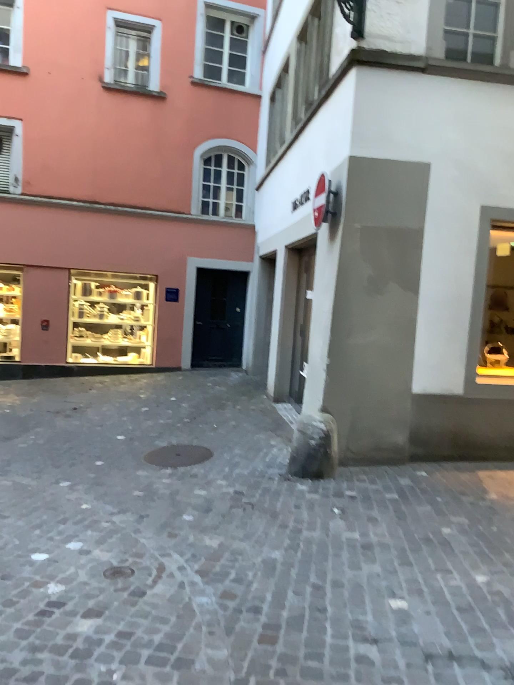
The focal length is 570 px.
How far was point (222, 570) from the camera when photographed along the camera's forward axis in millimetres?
3174

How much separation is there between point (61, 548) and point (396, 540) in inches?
80.6

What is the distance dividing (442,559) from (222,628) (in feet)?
4.80

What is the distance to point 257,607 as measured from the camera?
2.79 m

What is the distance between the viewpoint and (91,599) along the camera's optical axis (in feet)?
9.07

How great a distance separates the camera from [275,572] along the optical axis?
3.16 meters

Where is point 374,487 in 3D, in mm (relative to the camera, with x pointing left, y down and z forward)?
(-980, 1254, 4715)

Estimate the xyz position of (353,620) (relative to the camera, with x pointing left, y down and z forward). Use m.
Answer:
(-0.46, 1.34, 2.68)

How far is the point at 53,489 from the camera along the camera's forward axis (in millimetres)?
4469

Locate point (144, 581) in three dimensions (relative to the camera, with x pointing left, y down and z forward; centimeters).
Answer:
(58, 129, 300)

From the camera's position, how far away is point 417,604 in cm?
284

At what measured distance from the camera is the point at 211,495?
4.44m

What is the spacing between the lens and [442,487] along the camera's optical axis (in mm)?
4750

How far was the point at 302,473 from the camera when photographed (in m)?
4.91
